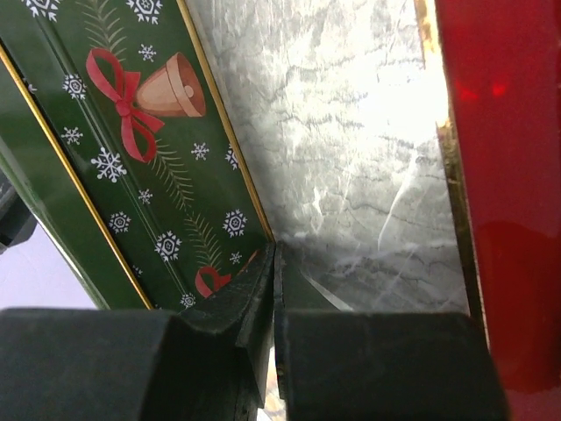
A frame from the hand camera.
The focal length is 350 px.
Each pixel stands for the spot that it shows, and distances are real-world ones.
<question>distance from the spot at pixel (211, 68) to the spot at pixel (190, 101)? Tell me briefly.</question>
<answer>Roughly 14 millimetres.</answer>
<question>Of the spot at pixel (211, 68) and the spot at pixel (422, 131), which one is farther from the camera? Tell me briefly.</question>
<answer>The spot at pixel (211, 68).</answer>
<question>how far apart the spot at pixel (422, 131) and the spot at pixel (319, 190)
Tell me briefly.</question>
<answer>Around 43 millimetres, point to point.</answer>
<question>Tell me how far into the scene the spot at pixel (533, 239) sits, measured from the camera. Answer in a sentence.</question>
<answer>It's about 63 millimetres away.</answer>
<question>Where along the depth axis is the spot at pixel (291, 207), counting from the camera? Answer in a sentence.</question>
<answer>I'd estimate 128 millimetres.</answer>
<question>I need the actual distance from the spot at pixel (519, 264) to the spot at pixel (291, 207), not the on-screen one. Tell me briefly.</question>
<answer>76 millimetres</answer>
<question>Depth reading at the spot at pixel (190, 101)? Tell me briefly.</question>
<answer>Roughly 122 millimetres from the viewpoint.</answer>
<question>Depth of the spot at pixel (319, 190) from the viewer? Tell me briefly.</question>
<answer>Approximately 110 millimetres.</answer>
